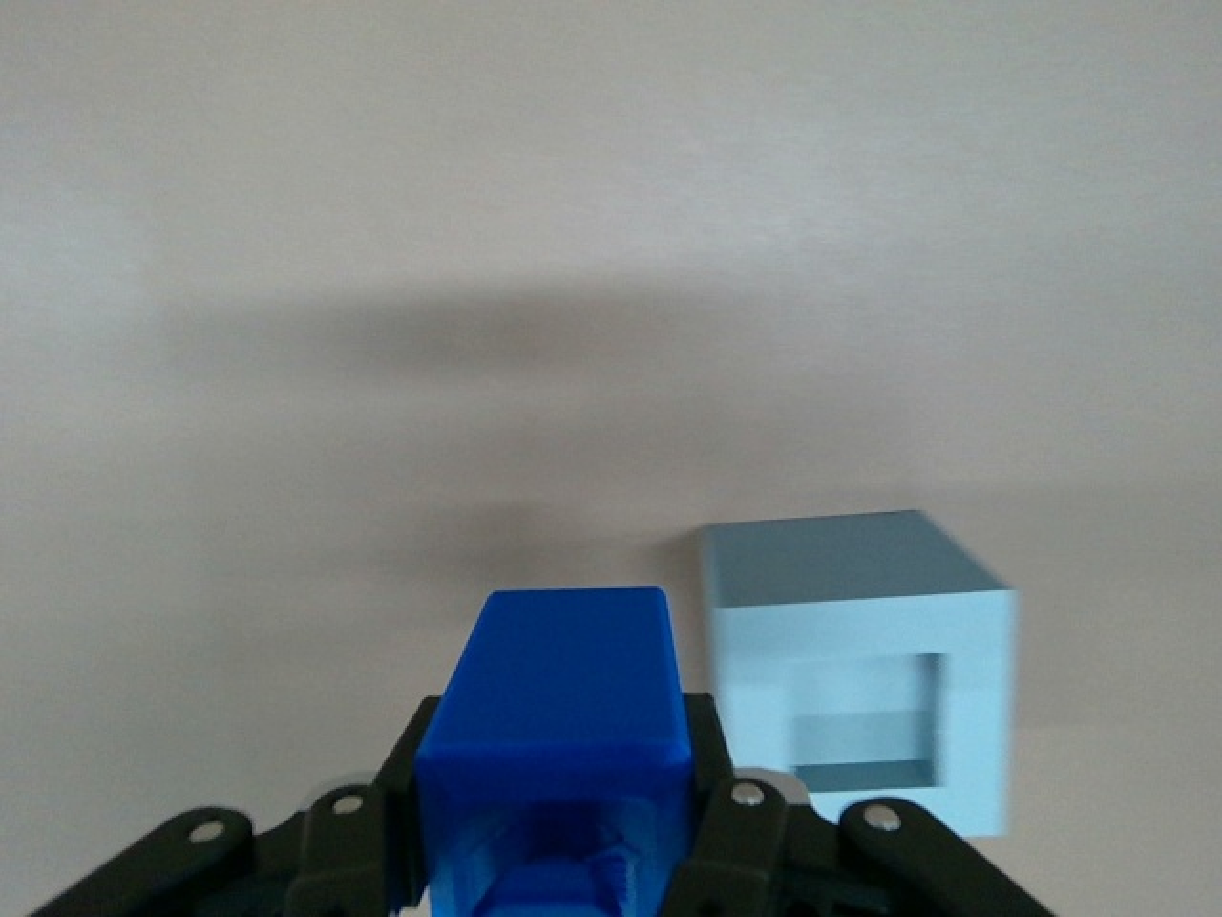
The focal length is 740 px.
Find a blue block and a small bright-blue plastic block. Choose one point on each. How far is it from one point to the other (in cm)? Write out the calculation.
Blue block: pixel (863, 640), depth ≈ 23.0 cm
Small bright-blue plastic block: pixel (554, 759), depth ≈ 11.3 cm
Offset in the image plane ≈ 8.7 cm
Depth offset = 23.0 - 11.3 = 11.7 cm
Straight-line distance = √(offset in the image plane² + depth offset²) = √(8.7² + 11.7²) = 14.6 cm
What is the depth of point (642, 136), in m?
0.27
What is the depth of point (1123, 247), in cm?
27.2
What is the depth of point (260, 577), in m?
0.32
